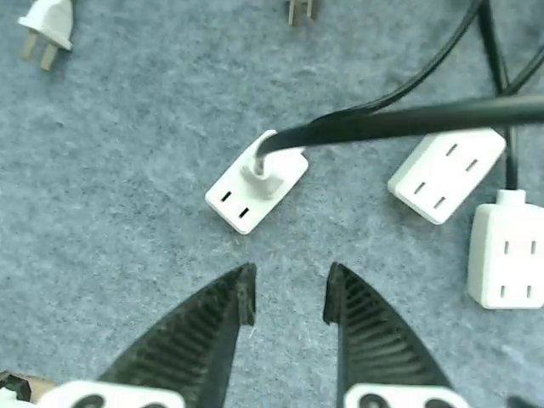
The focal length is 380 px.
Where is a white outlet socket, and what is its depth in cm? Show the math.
Location: (256, 181)
Opposite edges: (237, 159), (281, 199)
Apparent span = √((281 − 237)² + (199 − 159)²) = 59 px
True span ≈ 2.9 cm
Depth = focal length × true span / apparent span = 380 × 2.9 / 59 = 18.7 cm
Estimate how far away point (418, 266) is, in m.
0.202
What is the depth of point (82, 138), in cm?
21.4
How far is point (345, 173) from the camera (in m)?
0.200
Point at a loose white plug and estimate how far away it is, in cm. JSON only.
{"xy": [47, 25], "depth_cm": 19.0}
